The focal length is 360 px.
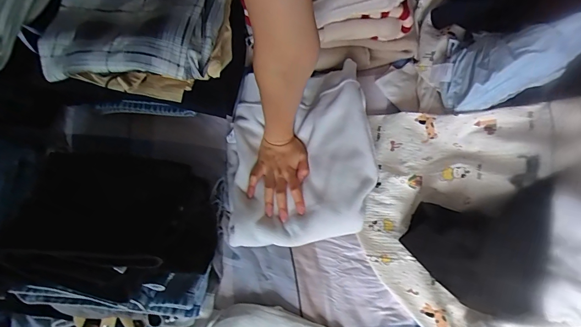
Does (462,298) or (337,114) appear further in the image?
(337,114)

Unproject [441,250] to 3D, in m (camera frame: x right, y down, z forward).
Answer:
(0.215, 0.124, 0.517)

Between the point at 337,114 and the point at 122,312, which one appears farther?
the point at 337,114

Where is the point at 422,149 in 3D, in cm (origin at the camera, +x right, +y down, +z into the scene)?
(21.9, -2.3, 60.6)

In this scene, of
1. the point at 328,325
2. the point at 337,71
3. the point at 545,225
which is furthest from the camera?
the point at 337,71

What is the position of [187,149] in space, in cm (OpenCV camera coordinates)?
(-18.5, -2.5, 65.3)

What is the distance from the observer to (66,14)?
1.866 feet

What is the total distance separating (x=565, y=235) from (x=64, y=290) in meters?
0.634

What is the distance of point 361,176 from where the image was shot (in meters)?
0.570

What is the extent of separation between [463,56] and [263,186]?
1.250ft

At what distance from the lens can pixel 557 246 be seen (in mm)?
445

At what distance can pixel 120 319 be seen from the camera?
1.729ft

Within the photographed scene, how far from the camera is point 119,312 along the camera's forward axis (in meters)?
0.514

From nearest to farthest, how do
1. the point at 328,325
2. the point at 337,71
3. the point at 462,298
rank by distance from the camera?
the point at 462,298
the point at 328,325
the point at 337,71

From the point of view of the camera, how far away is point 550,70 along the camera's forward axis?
0.481 meters

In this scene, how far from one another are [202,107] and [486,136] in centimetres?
43.3

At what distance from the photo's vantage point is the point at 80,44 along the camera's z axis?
52.8 cm

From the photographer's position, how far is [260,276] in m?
0.587

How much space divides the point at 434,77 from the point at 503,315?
36.8 centimetres

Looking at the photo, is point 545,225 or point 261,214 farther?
point 261,214

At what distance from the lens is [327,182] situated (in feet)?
1.938

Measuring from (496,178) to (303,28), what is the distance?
1.162 ft

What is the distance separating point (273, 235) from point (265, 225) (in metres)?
0.021
